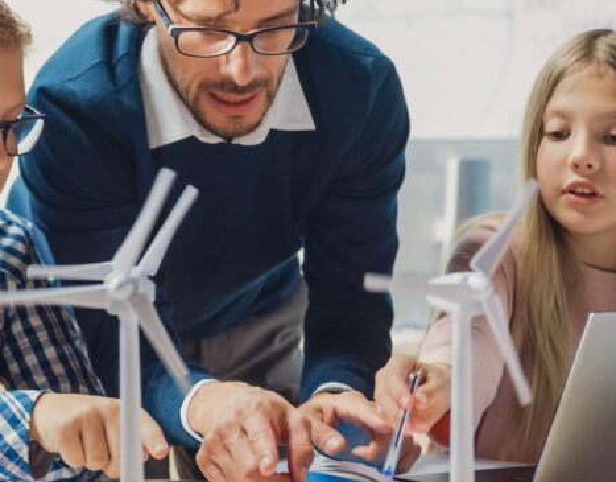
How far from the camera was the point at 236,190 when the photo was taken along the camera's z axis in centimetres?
205

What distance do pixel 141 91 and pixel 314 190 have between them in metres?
0.31

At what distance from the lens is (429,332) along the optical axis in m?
2.06

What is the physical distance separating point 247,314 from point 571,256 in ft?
1.73

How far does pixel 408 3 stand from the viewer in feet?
12.4

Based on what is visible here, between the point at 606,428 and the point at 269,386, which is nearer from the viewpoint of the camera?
the point at 606,428

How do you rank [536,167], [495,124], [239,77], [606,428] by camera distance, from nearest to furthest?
[606,428]
[239,77]
[536,167]
[495,124]

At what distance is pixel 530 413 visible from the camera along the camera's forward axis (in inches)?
79.7

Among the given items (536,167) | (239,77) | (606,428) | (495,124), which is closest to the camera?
(606,428)

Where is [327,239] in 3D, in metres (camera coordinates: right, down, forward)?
(0.03, 0.00, 2.16)

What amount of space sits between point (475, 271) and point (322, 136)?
85 centimetres

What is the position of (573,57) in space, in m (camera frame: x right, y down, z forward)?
(0.40, -0.28, 2.14)

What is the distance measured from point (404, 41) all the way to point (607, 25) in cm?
53

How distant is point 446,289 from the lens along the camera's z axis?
4.07 ft

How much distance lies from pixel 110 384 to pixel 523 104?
202cm

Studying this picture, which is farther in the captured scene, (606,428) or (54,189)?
(54,189)

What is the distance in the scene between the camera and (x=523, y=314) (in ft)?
6.74

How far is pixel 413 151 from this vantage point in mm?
3778

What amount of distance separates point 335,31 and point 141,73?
0.34 m

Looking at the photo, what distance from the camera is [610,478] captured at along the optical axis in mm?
1525

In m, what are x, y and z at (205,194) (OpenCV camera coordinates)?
(-0.15, -0.07, 2.04)

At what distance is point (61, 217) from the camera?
6.32 ft

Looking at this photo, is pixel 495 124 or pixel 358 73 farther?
pixel 495 124
